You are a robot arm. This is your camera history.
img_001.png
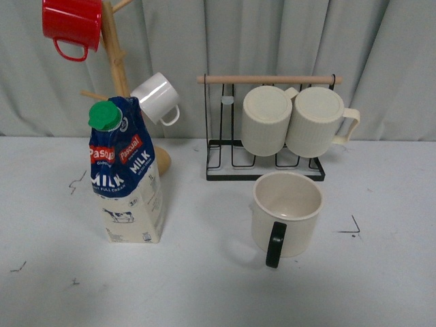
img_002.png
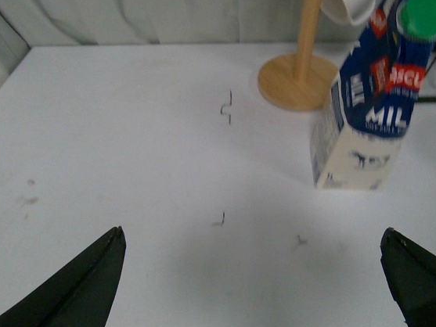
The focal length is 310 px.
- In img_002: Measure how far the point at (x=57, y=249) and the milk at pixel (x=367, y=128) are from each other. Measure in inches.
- About 13.0 inches
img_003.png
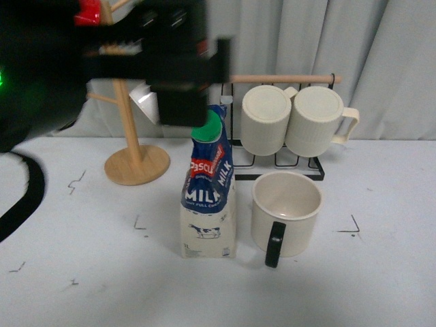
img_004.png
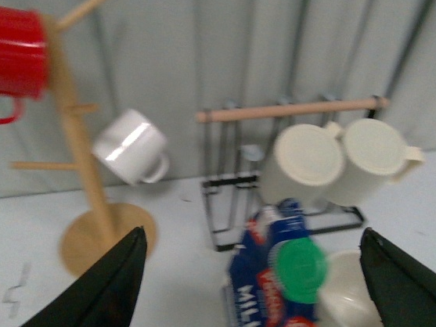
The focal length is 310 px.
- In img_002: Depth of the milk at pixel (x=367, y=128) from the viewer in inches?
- About 10.0 inches
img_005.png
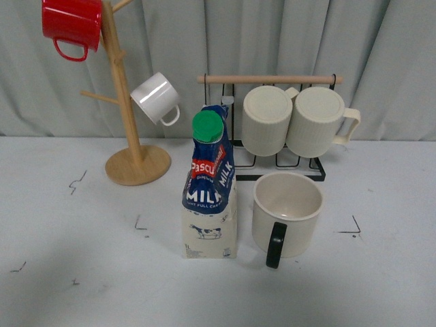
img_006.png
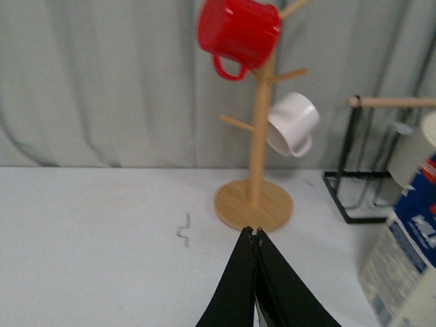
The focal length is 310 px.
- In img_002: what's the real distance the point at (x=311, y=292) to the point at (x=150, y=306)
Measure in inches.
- About 5.9 inches
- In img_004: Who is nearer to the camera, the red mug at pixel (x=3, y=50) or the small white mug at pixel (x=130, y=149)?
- The red mug
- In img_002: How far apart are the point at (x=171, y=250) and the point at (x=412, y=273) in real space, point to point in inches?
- About 10.6 inches
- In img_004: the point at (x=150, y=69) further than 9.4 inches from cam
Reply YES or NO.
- YES
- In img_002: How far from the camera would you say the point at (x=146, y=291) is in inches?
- About 11.8 inches
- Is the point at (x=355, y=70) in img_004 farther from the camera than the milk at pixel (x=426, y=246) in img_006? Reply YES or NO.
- YES
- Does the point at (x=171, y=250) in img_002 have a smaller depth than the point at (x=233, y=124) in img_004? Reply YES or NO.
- YES
